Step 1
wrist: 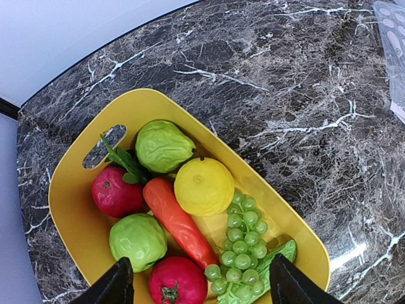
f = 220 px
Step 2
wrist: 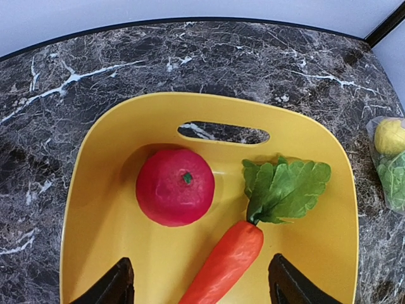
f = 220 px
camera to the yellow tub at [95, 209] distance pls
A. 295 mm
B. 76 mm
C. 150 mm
C
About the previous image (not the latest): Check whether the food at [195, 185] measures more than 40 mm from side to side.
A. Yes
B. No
A
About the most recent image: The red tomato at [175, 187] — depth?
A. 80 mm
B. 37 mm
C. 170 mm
C
